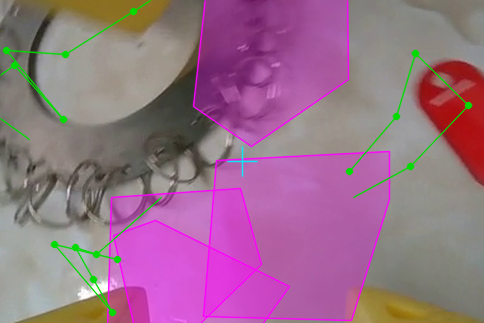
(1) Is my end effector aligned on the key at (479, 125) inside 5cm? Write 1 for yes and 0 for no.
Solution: 0
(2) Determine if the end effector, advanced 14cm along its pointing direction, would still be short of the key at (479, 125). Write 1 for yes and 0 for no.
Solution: 0
